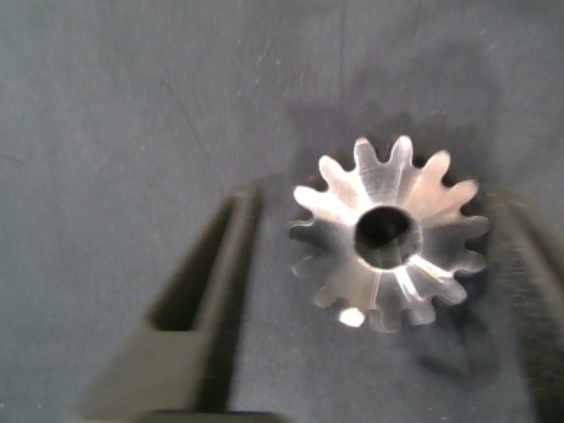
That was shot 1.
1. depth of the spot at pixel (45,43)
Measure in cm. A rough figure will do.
16 centimetres
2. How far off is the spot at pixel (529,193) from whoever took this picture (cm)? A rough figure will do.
13 centimetres
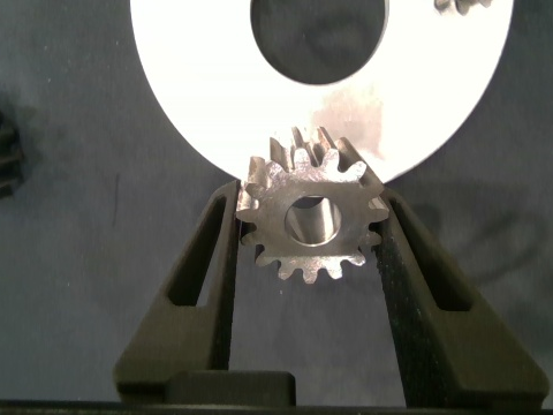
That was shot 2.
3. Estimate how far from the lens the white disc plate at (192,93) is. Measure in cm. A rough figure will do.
14 centimetres
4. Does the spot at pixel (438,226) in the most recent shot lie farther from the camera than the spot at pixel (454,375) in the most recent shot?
yep
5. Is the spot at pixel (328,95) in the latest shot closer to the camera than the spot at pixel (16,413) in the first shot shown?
yep
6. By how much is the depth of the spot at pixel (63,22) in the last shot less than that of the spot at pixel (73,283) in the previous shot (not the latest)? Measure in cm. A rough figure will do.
3 centimetres
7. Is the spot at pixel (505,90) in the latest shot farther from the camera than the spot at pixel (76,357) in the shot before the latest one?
nope
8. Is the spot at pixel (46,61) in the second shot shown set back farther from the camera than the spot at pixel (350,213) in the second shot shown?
yep
